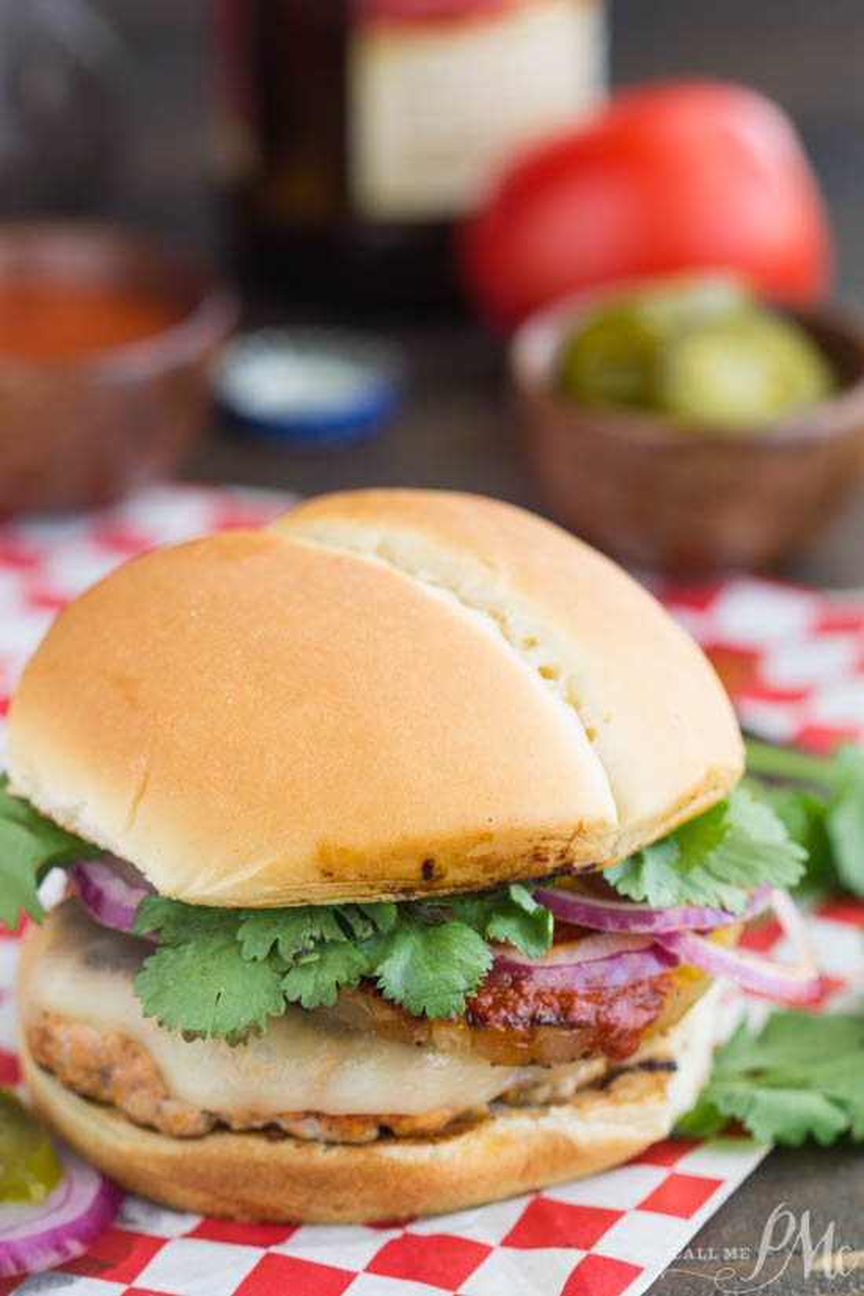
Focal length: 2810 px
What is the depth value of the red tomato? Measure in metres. 0.703 meters
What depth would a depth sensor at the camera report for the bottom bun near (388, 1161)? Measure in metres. 0.393 meters
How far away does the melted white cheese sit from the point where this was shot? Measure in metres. 0.391 meters
